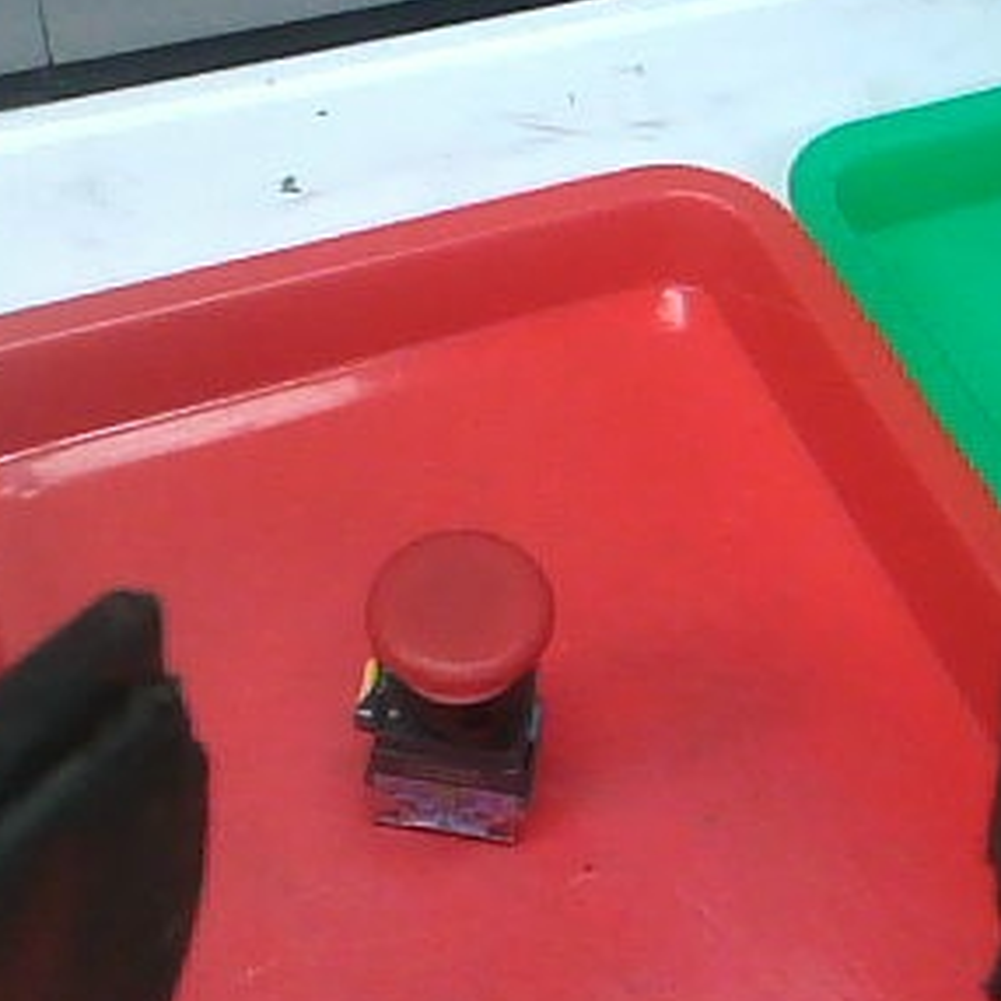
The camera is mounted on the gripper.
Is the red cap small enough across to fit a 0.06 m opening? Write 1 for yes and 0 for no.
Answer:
1
